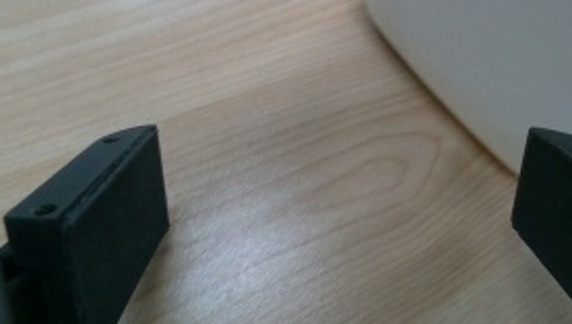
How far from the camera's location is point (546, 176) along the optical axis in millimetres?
87

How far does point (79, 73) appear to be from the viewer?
0.135 metres

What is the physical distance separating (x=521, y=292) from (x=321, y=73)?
83 mm

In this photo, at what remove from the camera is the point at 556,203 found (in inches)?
3.32

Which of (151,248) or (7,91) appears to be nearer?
(151,248)

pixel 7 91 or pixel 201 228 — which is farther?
pixel 7 91

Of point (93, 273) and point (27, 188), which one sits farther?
point (27, 188)

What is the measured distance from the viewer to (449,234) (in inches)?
4.39

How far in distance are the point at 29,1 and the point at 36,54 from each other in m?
0.026

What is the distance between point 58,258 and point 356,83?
3.87 inches

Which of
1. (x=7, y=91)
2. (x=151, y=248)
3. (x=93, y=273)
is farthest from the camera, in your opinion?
(x=7, y=91)

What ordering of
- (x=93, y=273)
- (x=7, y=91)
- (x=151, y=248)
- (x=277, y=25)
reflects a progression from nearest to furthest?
(x=93, y=273), (x=151, y=248), (x=7, y=91), (x=277, y=25)

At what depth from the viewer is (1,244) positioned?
10.5cm

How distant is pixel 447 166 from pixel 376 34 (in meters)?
0.055

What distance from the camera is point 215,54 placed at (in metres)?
0.142

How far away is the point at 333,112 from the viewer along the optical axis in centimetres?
13.2

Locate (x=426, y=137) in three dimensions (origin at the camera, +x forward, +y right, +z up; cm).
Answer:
(12.8, 4.1, 0.7)

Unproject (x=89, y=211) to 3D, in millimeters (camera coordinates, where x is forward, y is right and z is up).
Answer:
(70, -30, -8)

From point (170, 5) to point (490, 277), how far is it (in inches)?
5.10

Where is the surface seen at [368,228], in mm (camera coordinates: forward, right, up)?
(112, 21, -17)

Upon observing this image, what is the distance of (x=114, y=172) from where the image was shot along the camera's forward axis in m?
0.079

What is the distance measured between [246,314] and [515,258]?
6.7cm

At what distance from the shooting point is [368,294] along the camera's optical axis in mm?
102
